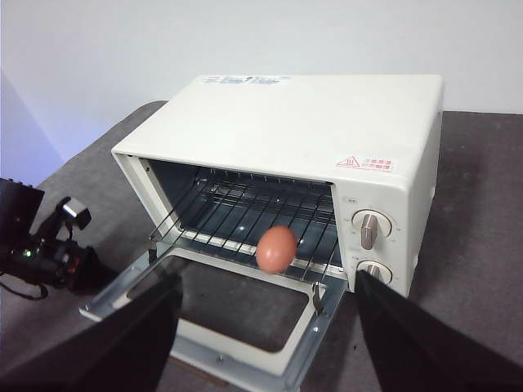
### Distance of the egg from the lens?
The egg sits about 39.3 cm away.

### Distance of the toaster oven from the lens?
The toaster oven sits about 35.4 cm away.

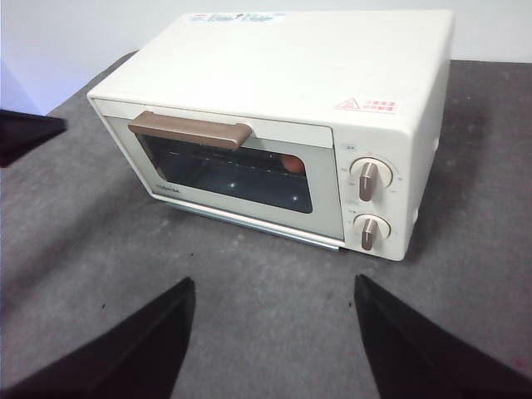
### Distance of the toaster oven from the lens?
The toaster oven sits about 32.7 cm away.

